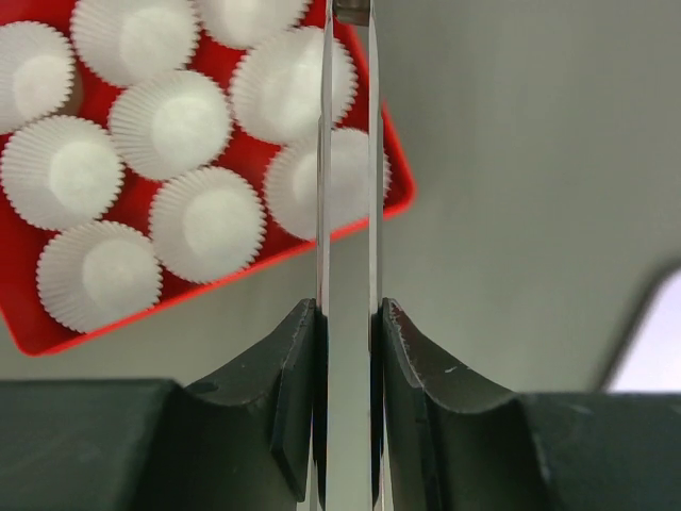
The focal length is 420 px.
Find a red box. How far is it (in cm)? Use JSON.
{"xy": [38, 334], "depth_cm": 24.8}
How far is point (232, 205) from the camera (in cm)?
27.2
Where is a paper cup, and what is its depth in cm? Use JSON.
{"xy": [206, 223], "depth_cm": 27.4}
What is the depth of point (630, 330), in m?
0.290
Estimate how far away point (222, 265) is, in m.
0.267
